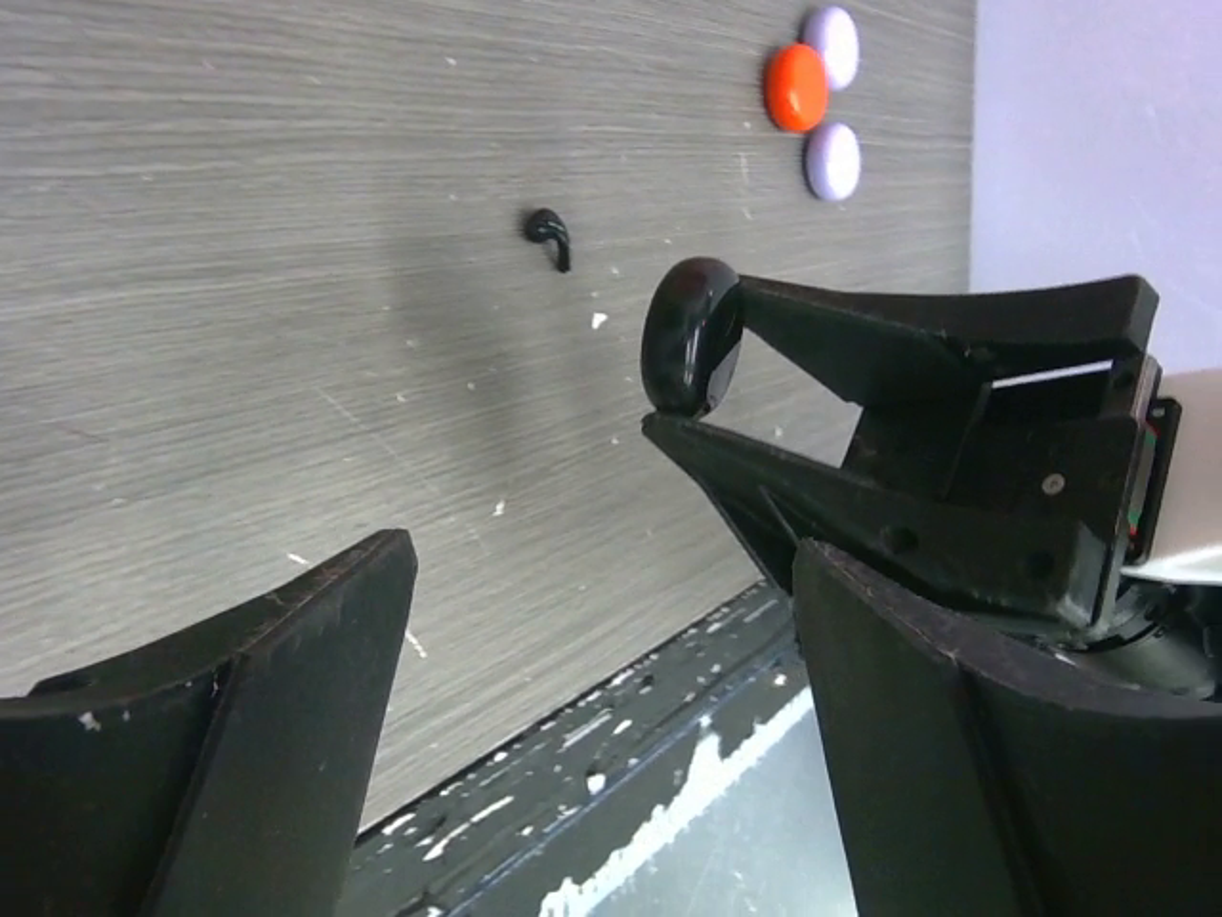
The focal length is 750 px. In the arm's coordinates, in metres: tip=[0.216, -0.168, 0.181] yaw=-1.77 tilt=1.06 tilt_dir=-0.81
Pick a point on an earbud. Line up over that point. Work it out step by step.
Earbud: at (545, 228)
Where the gripper would land: (265, 476)
Gap right in the picture: about 0.118 m
Gap up in the picture: about 0.103 m
Picture right, in the arm's axes = (cos(yaw), sin(yaw)) = (cos(-1.77), sin(-1.77)) = (-0.198, -0.980)
Picture up, in the arm's axes = (-sin(yaw), cos(yaw)) = (0.980, -0.198)
Move = gap right * picture right + gap up * picture up = 0.118 * (-0.198, -0.980) + 0.103 * (0.980, -0.198) = (0.078, -0.136) m
Goal = tip + move = (0.216, -0.168) + (0.078, -0.136) = (0.294, -0.304) m
Distance to move = sqrt(0.078^2 + (-0.136)^2) = 0.157 m
Already lined up (within 0.02 m)? 0.157 >= 0.02, so no
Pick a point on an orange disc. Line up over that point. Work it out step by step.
Orange disc: at (795, 85)
Where the gripper would land: (265, 476)
Gap right in the picture: about 0.298 m
Gap up in the picture: about 0.214 m
Picture right, in the arm's axes = (cos(yaw), sin(yaw)) = (cos(-1.77), sin(-1.77)) = (-0.198, -0.980)
Picture up, in the arm's axes = (-sin(yaw), cos(yaw)) = (0.980, -0.198)
Move = gap right * picture right + gap up * picture up = 0.298 * (-0.198, -0.980) + 0.214 * (0.980, -0.198) = (0.151, -0.334) m
Goal = tip + move = (0.216, -0.168) + (0.151, -0.334) = (0.367, -0.502) m
Distance to move = sqrt(0.151^2 + (-0.334)^2) = 0.367 m
Already lined up (within 0.02 m)? 0.367 >= 0.02, so no
